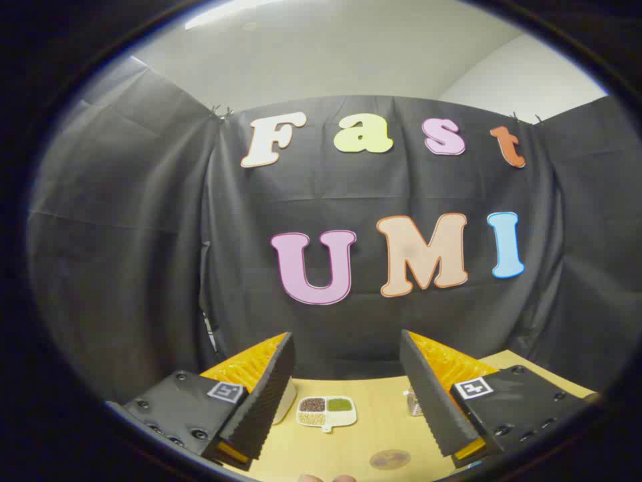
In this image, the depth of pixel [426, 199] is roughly seventy-seven centimetres.
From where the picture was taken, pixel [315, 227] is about eighty centimetres away.
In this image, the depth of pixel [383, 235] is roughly seventy-six centimetres.
